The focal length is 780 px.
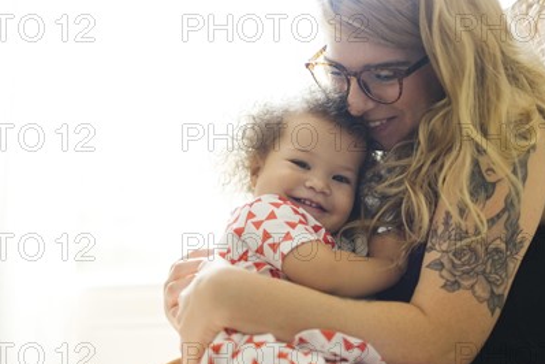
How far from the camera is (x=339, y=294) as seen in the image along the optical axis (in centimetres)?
115

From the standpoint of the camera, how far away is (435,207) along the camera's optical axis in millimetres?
1160

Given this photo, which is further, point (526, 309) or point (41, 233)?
point (41, 233)

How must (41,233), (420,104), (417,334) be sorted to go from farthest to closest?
(41,233)
(420,104)
(417,334)

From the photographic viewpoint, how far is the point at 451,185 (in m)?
1.08

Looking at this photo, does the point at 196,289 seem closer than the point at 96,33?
Yes

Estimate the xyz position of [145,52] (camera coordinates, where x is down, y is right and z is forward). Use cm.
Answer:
(-38, -37, 229)

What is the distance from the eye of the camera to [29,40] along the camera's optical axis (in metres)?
2.24

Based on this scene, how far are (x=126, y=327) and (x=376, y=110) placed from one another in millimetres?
1341

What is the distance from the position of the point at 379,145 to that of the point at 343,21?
0.23 metres

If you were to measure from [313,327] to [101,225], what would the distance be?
1418 millimetres

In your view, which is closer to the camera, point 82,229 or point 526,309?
point 526,309

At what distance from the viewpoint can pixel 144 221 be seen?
2334 millimetres

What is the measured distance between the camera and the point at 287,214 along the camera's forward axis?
3.94ft

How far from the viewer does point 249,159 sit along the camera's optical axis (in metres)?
1.45

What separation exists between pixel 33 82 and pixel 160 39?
1.23 feet

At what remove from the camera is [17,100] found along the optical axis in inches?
86.8

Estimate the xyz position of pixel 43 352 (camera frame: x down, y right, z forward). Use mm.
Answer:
(463, -623, 2161)

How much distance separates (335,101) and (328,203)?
17 centimetres

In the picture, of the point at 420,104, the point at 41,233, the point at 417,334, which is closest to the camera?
the point at 417,334

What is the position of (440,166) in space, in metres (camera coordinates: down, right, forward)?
(-0.02, 0.25, 1.14)

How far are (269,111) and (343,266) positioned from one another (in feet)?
1.21

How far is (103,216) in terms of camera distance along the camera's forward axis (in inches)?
91.4
